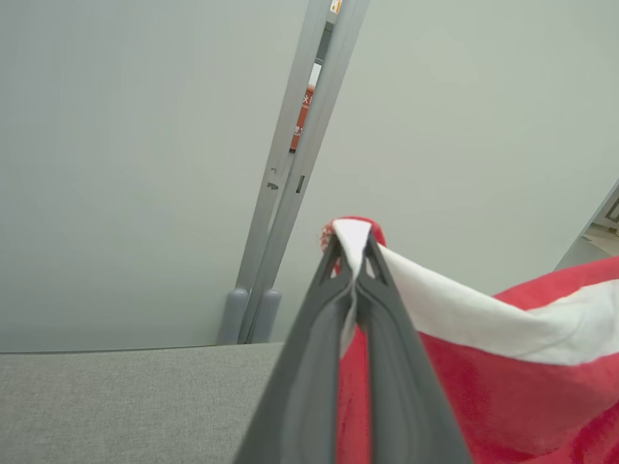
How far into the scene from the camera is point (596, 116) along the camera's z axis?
2.176 feet

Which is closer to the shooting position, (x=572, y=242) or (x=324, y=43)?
(x=324, y=43)

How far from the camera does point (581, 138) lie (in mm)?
692

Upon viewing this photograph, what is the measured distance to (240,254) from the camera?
0.602 metres

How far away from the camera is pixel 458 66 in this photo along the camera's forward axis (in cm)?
52.3

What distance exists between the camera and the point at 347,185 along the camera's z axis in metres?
0.586

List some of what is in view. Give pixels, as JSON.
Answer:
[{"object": "garment", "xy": [526, 361]}]

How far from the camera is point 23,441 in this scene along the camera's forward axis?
0.799 ft

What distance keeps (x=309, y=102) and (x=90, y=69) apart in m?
0.291

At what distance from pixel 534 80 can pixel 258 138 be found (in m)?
0.561

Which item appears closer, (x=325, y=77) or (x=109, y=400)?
(x=109, y=400)

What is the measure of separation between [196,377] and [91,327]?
0.370m

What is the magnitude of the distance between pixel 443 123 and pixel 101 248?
632mm

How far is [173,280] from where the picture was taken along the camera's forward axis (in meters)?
0.593

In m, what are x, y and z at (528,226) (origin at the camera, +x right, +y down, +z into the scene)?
(0.597, -0.014, 0.803)

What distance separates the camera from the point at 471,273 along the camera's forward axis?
0.828 metres

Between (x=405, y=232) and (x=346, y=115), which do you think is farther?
(x=405, y=232)

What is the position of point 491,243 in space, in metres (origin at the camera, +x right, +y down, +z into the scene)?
(0.478, 0.030, 0.789)
